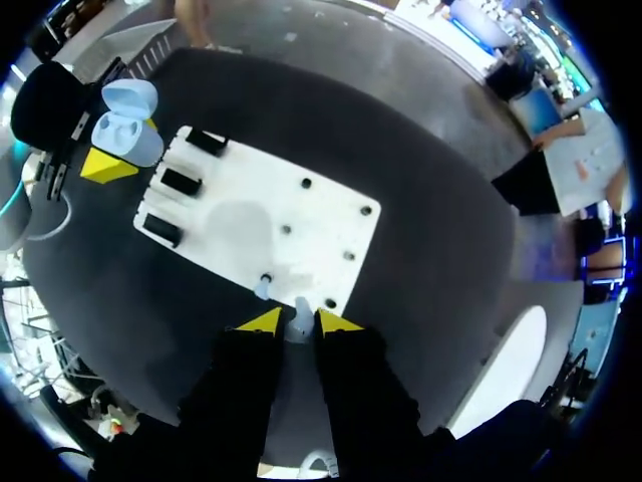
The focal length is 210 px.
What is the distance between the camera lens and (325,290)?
0.800 ft

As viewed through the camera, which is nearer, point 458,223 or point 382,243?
point 382,243

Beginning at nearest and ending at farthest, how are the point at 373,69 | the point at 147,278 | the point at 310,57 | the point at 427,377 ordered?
the point at 147,278, the point at 427,377, the point at 310,57, the point at 373,69

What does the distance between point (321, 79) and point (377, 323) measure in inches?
14.76

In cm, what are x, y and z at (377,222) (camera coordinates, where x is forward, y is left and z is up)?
(26.5, -8.9, 1.6)

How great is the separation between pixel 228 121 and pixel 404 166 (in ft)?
0.856

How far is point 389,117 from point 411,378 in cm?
41.9

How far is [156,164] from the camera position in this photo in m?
0.230

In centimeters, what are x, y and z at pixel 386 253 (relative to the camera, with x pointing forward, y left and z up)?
(26.4, -10.2, -2.5)

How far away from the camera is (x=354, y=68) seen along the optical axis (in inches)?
11.79

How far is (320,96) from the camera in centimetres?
27.2

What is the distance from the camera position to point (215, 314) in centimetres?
22.9

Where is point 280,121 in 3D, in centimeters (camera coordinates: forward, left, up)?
(26.0, 3.9, 15.5)

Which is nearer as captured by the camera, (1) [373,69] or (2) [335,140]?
(2) [335,140]

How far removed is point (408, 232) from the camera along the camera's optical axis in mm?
271

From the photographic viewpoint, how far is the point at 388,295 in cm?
25.9

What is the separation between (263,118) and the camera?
25.7 centimetres

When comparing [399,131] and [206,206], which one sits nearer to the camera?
[206,206]

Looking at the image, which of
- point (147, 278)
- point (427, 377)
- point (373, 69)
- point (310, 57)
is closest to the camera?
point (147, 278)

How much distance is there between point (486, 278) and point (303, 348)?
344 mm

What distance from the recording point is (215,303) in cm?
23.0

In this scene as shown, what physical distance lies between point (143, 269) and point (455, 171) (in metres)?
0.508

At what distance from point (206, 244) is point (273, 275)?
88 mm
